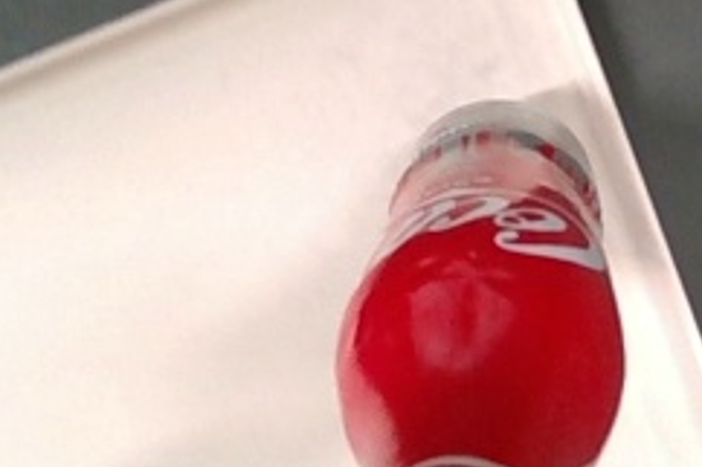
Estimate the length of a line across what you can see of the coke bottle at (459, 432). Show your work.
Actual span: about 4.0 cm
Edges: (346, 432), (610, 432)
Apparent span = 610 - 346 = 264 px
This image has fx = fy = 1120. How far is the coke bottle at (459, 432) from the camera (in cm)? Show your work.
Depth = focal length * actual span / apparent span = 1120 * 4.0 / 264 = 17.0 cm
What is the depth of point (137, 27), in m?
0.33
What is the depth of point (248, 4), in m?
0.32
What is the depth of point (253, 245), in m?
0.33
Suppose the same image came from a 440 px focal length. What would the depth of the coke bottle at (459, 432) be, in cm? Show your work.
Depth = focal length * actual span / apparent span = 440 * 4.0 / 264 = 6.7 cm
